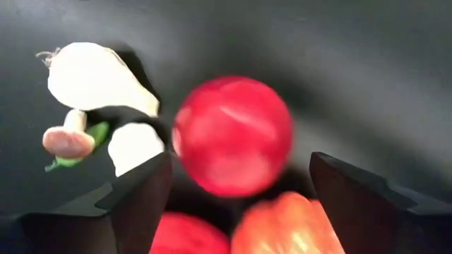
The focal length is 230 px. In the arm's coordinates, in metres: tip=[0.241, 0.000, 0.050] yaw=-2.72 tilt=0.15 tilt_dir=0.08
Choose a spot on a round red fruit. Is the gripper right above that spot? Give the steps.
Round red fruit: pixel (233, 137)
Going straight down, the gripper lands at: (246, 165)
Error right in the picture ~ -0.006 m
Error up in the picture ~ 0.015 m
Picture right, in the arm's axes = (cos(yaw), sin(yaw)) = (cos(-2.72), sin(-2.72)) = (-0.912, -0.409)
Picture up, in the arm's axes = (-sin(yaw), cos(yaw)) = (0.409, -0.912)
Move = error right * picture right + error up * picture up = -0.006 * (-0.912, -0.409) + 0.015 * (0.409, -0.912) = (0.012, -0.011) m
Target = tip + move = (0.241, 0.000) + (0.012, -0.011) = (0.253, -0.011) m
Distance to move = sqrt(0.012**2 + (-0.011)**2) = 0.016 m
Lined up (within 0.02 m)? 0.016 < 0.02, so yes
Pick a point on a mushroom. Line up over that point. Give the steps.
Mushroom: pixel (67, 141)
Going straight down, the gripper lands at: (246, 165)
Error right in the picture ~ -0.114 m
Error up in the picture ~ -0.003 m
Picture right, in the arm's axes = (cos(yaw), sin(yaw)) = (cos(-2.72), sin(-2.72)) = (-0.912, -0.409)
Picture up, in the arm's axes = (-sin(yaw), cos(yaw)) = (0.409, -0.912)
Move = error right * picture right + error up * picture up = -0.114 * (-0.912, -0.409) + (-0.003) * (0.409, -0.912) = (0.103, 0.049) m
Target = tip + move = (0.241, 0.000) + (0.103, 0.049) = (0.344, 0.049) m
Distance to move = sqrt(0.103**2 + 0.049**2) = 0.114 m
Lined up to begin with (within 0.02 m)? 0.114 >= 0.02, so no
